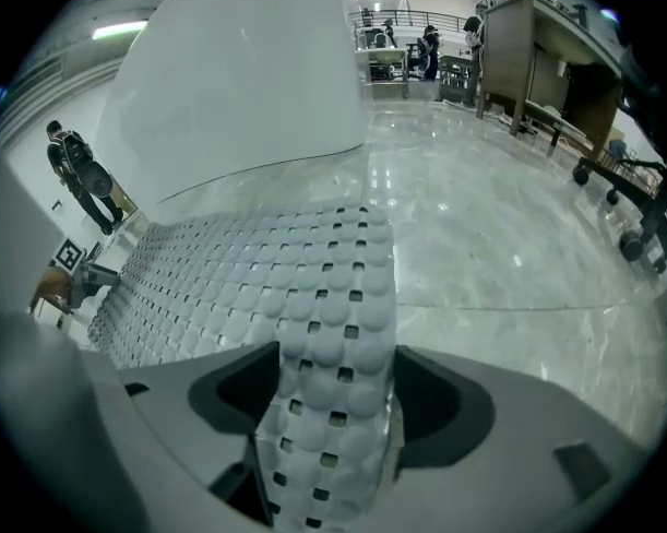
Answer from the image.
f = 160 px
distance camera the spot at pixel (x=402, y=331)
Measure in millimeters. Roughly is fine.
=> 116
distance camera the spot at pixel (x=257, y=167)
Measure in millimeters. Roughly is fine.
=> 396
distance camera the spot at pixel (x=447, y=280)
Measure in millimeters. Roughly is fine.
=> 132
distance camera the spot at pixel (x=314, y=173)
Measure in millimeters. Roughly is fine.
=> 294
